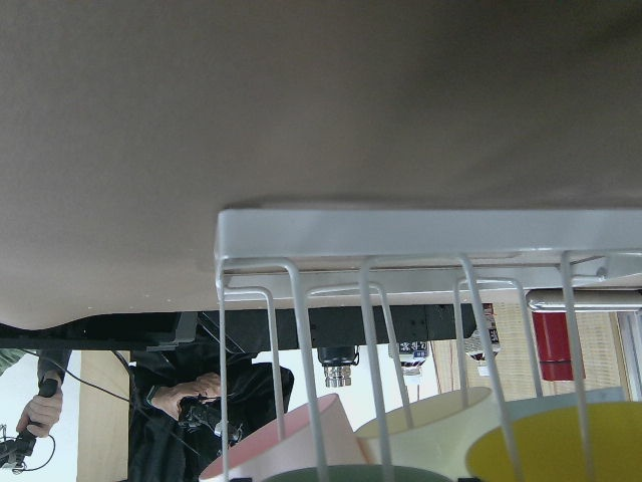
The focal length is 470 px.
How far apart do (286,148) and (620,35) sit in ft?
0.20

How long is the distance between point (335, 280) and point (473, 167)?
15.9 cm

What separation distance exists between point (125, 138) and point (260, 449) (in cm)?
19.6

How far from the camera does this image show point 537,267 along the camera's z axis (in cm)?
29.6

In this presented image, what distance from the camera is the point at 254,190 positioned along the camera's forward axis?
4.89 inches

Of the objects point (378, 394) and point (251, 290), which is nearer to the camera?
point (378, 394)

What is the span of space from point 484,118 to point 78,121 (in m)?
0.07

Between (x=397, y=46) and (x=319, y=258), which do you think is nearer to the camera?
(x=397, y=46)

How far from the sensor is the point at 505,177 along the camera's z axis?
12.6 cm

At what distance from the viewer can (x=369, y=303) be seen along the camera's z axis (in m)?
0.16

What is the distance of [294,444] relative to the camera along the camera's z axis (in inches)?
7.72

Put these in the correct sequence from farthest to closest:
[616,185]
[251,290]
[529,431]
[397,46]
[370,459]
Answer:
[251,290]
[370,459]
[529,431]
[616,185]
[397,46]

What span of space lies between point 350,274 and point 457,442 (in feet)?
0.34

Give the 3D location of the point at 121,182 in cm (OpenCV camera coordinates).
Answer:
(-4.8, -1.5, 11.3)

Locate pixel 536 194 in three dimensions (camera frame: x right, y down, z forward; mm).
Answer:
(66, -15, 143)

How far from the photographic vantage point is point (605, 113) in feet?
0.30

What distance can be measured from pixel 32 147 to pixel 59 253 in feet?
0.35

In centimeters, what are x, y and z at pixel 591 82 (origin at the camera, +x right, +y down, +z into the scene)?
(4.6, -2.8, 8.0)

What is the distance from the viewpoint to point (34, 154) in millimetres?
94

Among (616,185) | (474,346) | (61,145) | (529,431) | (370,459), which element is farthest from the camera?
(474,346)

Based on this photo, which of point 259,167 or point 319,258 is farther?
point 319,258

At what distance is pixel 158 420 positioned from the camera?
4.693ft

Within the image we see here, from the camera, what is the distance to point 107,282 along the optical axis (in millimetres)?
262
